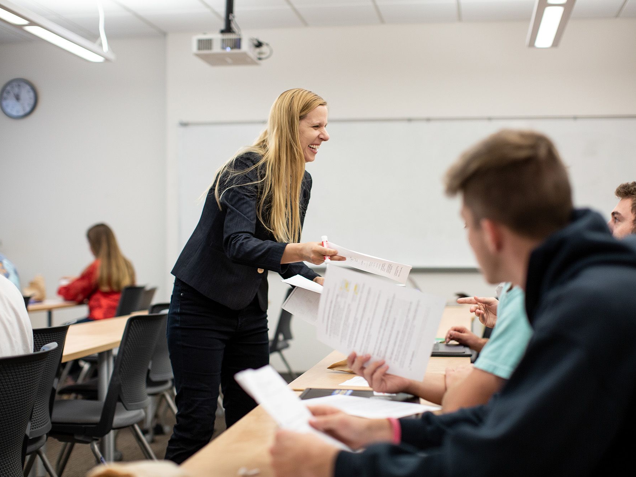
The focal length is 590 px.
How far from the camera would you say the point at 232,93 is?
17.4 feet

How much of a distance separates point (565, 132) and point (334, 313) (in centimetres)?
435

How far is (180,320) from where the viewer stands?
1.75 metres

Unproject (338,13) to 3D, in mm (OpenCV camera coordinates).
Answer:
(171, -1845, 4872)

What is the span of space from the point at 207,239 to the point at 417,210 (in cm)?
349

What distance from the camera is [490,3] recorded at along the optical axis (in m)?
4.57

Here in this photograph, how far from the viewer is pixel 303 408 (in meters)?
0.92

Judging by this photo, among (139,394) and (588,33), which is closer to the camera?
(139,394)

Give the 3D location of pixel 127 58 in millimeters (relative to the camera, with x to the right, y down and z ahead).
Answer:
(-1781, -1686, 5597)

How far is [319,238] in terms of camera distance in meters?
5.27

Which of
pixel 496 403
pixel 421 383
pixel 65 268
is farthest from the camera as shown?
pixel 65 268

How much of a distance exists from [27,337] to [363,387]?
1.00 metres

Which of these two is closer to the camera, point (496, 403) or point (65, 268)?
point (496, 403)

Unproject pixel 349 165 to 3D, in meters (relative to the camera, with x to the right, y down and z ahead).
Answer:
(0.27, -0.64, 5.15)

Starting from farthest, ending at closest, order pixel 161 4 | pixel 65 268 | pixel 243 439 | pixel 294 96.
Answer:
pixel 65 268, pixel 161 4, pixel 294 96, pixel 243 439

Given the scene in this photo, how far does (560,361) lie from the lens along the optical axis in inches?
25.0

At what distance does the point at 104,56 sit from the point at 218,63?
2.52ft

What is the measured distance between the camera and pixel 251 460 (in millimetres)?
930

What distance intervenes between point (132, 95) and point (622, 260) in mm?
5517

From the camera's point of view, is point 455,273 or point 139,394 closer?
point 139,394

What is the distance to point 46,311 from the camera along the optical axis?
5107 mm

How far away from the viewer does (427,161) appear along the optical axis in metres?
5.04

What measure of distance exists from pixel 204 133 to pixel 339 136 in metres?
1.20
